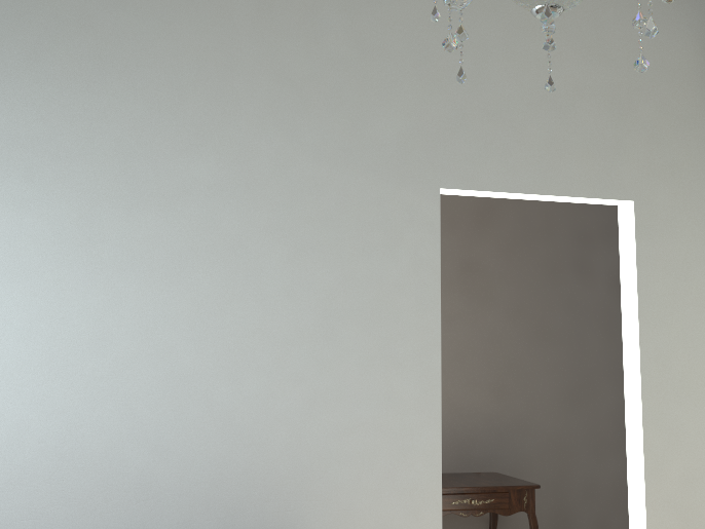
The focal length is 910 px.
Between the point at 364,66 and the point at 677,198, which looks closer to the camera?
the point at 364,66

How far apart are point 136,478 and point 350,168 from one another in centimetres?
142

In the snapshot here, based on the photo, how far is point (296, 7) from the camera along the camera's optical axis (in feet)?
11.8

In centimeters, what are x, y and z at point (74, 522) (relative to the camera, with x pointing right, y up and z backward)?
(-97, -90, -319)

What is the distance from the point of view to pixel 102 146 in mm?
3329

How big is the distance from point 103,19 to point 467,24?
1.50 meters

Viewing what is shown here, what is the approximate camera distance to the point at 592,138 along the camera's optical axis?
396 cm

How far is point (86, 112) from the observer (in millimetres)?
3323

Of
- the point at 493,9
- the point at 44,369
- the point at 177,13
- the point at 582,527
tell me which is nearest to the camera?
the point at 44,369

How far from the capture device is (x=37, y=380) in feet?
10.5

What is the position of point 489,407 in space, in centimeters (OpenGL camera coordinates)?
(81, -84, -546)

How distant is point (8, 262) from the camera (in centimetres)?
320

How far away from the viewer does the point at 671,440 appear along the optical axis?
3.93 metres

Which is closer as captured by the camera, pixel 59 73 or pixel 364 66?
pixel 59 73

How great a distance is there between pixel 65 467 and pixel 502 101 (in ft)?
7.38

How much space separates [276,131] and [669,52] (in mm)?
1873

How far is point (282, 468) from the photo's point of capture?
135 inches

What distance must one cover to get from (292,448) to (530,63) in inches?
74.7

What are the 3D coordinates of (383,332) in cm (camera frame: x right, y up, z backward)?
(12, -26, -359)

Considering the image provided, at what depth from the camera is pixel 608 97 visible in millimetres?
4004

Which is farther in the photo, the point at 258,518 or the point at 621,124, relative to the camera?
the point at 621,124

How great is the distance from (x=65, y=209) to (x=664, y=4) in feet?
9.14

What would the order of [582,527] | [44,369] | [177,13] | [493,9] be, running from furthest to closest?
[582,527]
[493,9]
[177,13]
[44,369]
